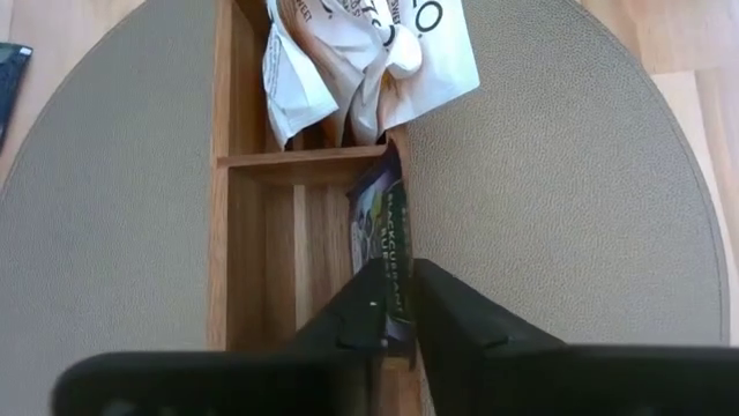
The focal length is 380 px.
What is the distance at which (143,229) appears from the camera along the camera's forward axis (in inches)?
8.03

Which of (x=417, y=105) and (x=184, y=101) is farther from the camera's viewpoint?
(x=184, y=101)

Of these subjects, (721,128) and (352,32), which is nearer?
(352,32)

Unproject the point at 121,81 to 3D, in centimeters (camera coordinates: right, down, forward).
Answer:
(-14.5, -7.7, 22.1)

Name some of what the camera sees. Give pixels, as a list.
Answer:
- dark blue tea packet (381, 231)

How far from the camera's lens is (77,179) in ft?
0.70

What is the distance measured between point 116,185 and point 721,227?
1.015ft

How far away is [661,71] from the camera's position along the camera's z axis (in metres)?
0.19

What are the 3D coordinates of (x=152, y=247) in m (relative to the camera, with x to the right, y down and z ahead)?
(-0.115, 0.020, 0.201)

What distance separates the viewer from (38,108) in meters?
0.23

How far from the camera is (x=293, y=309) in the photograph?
176mm

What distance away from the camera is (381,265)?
0.327ft

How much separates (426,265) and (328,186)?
9.2 centimetres

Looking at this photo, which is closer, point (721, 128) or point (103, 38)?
point (721, 128)

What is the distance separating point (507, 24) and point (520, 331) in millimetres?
185

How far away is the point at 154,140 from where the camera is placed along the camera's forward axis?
0.21 m

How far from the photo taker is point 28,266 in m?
0.21

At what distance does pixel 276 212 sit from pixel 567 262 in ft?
0.46
